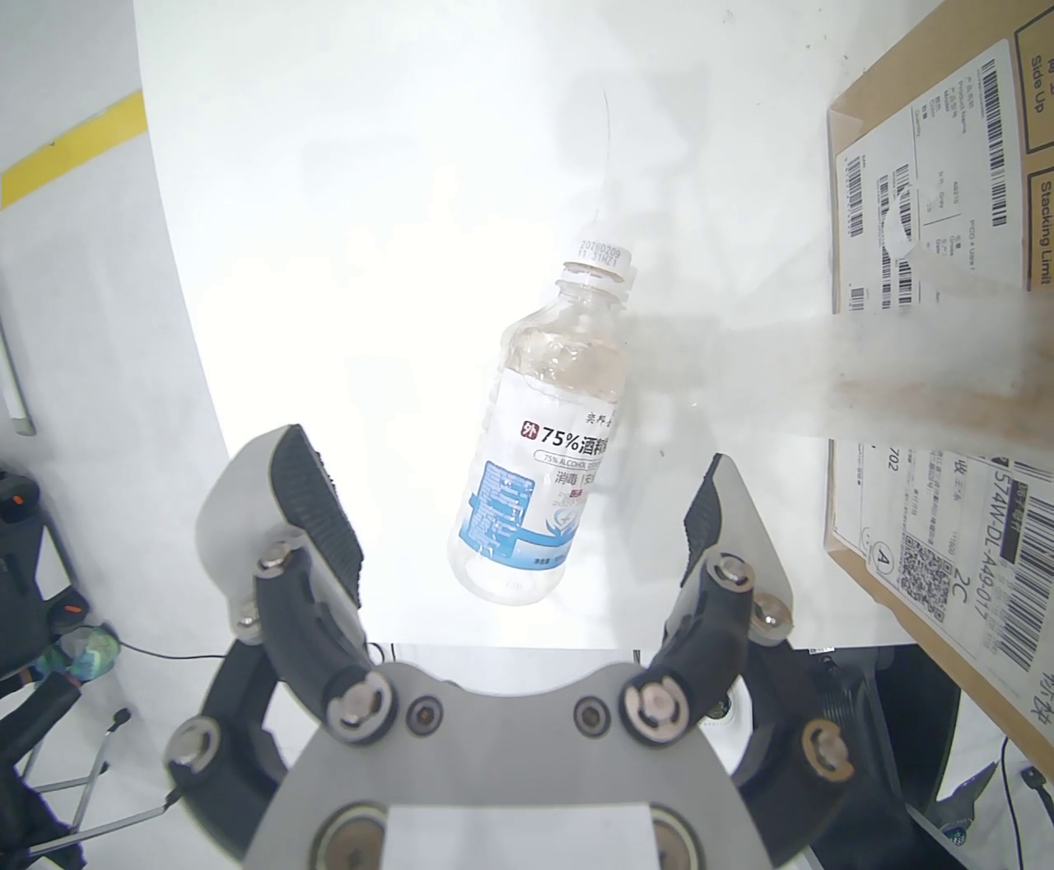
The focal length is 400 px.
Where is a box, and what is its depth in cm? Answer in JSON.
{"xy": [898, 508], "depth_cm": 16.1}
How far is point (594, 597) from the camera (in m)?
0.262
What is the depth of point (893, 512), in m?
0.165
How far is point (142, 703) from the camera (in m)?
1.381
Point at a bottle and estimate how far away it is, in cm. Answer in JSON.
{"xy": [561, 372], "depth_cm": 16.5}
